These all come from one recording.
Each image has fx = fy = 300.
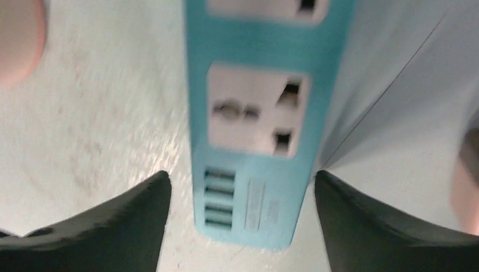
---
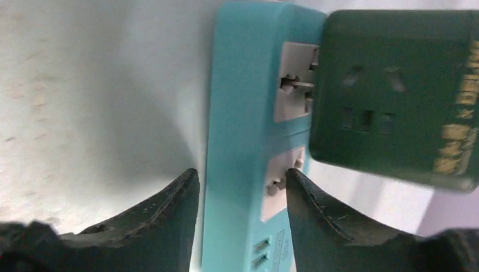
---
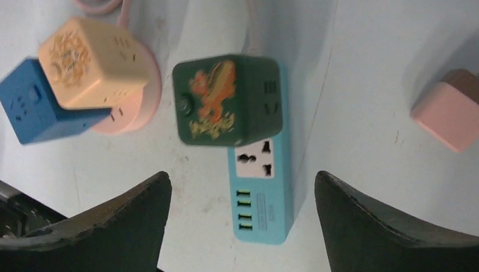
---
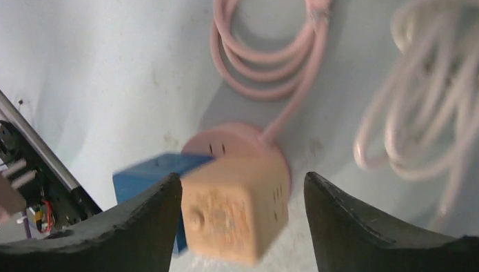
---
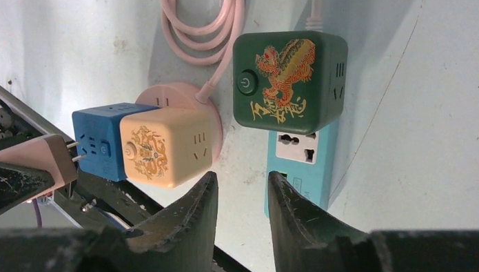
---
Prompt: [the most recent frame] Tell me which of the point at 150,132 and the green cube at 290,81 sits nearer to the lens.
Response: green cube at 290,81

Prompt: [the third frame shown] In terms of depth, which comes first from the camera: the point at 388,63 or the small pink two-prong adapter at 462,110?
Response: small pink two-prong adapter at 462,110

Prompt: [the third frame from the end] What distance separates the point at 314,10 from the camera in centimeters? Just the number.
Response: 24.2

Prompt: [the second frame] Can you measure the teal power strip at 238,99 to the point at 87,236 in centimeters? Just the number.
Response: 7.4

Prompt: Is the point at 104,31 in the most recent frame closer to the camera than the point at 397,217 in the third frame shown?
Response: No

